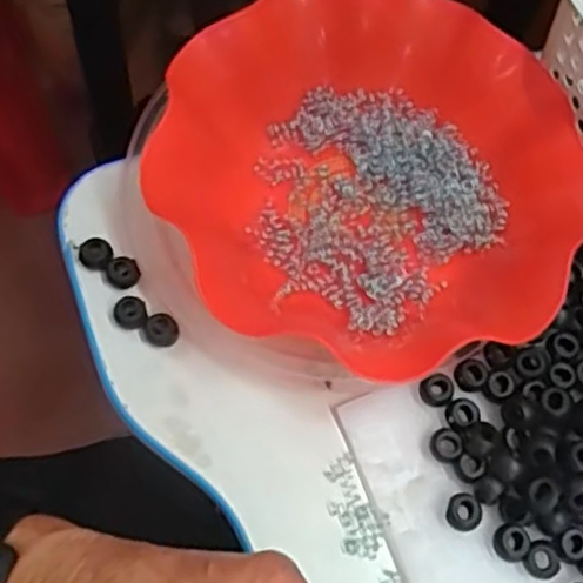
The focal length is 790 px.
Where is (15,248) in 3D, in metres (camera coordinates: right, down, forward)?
(-0.419, -0.066, 1.222)

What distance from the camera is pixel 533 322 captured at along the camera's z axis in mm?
378

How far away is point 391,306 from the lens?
0.426m

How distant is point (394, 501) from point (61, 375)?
3.360 ft

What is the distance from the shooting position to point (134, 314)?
1.384 feet

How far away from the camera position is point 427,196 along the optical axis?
455 mm

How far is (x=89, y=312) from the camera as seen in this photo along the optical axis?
17.07 inches

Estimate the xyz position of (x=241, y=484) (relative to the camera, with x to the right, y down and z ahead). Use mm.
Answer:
(-25, 96, 398)

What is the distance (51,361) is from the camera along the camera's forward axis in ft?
4.329

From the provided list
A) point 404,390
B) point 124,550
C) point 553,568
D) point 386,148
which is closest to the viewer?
point 124,550

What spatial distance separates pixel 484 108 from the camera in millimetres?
457

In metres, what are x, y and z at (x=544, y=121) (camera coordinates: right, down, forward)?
(0.141, -0.094, 0.432)

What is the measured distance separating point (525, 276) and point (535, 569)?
0.143 m

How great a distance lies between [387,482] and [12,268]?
38.21 inches

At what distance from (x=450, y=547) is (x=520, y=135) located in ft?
0.747

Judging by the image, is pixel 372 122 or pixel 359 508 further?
pixel 372 122

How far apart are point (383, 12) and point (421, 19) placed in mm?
23

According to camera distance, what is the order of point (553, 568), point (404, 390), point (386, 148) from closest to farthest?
point (553, 568) < point (404, 390) < point (386, 148)

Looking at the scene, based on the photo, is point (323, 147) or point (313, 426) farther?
point (323, 147)

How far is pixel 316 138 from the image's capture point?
471 millimetres

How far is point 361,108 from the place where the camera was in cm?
47.4

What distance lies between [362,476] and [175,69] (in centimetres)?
23.4

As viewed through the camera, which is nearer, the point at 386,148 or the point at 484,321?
the point at 484,321
